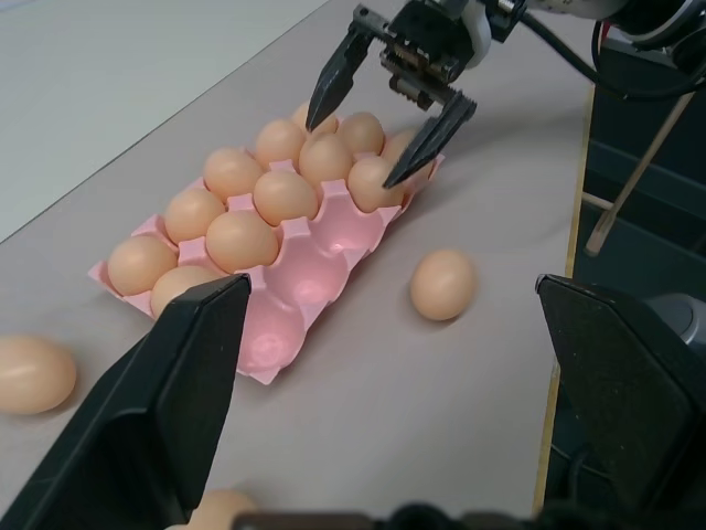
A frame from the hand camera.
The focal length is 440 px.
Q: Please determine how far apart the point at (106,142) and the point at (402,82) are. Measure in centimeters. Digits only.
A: 26.1
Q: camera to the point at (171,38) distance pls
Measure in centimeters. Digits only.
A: 52.1
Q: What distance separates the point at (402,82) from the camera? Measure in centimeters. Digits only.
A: 31.0
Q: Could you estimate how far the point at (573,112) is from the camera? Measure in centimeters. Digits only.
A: 42.2
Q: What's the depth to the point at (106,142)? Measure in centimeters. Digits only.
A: 37.8
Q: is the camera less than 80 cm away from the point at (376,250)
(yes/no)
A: yes
